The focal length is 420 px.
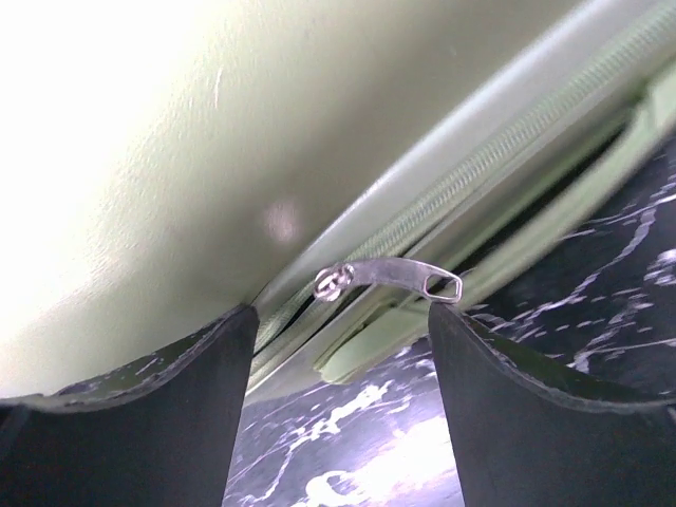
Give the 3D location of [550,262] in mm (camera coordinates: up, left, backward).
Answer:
(-2, -116, -229)

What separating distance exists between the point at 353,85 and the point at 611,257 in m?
0.18

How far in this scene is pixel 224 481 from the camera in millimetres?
117

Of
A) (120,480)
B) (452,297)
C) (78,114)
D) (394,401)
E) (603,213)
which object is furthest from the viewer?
(394,401)

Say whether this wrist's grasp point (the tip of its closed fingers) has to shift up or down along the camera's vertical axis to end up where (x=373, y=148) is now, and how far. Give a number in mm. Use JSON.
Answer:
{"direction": "up", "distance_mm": 51}

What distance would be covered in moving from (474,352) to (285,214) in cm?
6.6

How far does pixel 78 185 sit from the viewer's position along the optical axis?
99 millimetres

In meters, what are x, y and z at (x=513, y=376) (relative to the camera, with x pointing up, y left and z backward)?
(-0.023, -0.033, -0.079)

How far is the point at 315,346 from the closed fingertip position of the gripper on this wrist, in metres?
0.02

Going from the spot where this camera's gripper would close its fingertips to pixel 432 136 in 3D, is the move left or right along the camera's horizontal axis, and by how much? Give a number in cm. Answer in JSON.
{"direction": "right", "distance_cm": 2.9}

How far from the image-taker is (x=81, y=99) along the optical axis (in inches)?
3.46

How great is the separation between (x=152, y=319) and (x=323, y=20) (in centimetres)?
10.4

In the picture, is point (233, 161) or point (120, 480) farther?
point (233, 161)

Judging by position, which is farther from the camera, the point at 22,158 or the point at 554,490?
the point at 22,158

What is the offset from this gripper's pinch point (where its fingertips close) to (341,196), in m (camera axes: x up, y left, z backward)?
(0.038, -0.002, 0.020)

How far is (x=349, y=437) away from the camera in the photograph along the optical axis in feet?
0.86

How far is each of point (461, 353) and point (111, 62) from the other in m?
0.11

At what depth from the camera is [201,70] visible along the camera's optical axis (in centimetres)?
9.2

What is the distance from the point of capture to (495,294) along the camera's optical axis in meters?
0.24

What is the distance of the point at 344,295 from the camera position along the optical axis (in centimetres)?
14.7

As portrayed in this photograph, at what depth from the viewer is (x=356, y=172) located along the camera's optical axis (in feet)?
0.41

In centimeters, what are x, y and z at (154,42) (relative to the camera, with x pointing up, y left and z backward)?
(4.5, 3.9, -8.6)

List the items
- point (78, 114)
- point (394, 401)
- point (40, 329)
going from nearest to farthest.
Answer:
1. point (78, 114)
2. point (40, 329)
3. point (394, 401)

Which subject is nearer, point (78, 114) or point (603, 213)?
point (78, 114)

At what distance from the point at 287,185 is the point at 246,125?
22mm

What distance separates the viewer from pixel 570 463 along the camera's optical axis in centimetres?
5.9

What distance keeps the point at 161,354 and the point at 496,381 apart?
0.07 m
